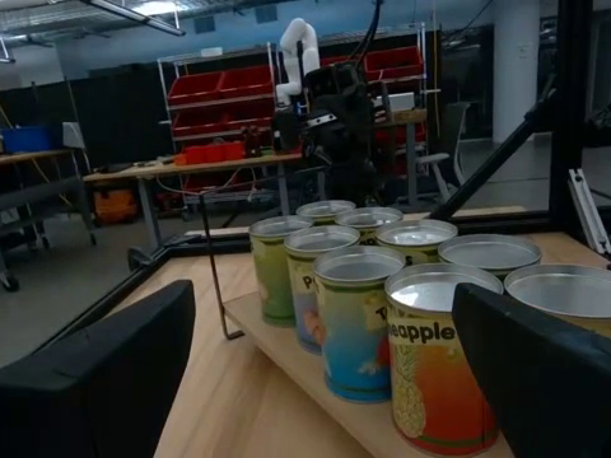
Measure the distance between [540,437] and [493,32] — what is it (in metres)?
5.81

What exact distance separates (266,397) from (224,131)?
420.3 cm

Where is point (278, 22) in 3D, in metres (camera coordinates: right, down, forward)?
(-0.334, -2.500, 4.972)

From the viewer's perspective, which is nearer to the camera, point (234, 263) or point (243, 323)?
point (243, 323)

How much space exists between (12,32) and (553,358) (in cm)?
651.5

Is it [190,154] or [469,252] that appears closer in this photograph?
[469,252]

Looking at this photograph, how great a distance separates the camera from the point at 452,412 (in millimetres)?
238

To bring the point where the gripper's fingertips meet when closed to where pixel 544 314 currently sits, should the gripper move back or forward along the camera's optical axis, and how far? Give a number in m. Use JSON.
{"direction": "back", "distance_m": 0.024}

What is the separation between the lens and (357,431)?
0.934ft

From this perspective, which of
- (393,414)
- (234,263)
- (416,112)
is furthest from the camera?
(416,112)

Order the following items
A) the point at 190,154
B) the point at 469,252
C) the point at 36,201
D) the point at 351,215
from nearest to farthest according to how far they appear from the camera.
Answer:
the point at 469,252
the point at 351,215
the point at 190,154
the point at 36,201

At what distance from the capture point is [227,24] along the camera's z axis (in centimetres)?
507.6

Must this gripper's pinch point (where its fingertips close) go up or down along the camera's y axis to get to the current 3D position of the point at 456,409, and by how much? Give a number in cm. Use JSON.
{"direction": "down", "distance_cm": 8.4}

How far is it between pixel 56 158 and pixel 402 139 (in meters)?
3.31

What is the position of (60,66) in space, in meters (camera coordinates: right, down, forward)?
(-3.102, -2.054, 5.117)

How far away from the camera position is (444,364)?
231 millimetres

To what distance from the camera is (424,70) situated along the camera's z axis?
409.3 centimetres

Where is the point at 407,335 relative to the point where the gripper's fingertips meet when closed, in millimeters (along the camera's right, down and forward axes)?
(52, 42, 130)

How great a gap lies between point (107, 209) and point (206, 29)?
2531 millimetres

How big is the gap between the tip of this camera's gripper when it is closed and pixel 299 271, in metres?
0.24

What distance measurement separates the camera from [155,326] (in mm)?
80

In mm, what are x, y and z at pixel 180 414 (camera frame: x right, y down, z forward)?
(-112, 166, 363)

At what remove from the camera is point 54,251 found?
4.22 m

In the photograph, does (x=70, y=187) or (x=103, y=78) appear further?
(x=103, y=78)

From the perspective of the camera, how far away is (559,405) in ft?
0.24

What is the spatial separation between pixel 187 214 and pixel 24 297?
75.22 inches

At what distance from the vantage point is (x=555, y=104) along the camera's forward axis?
0.68m
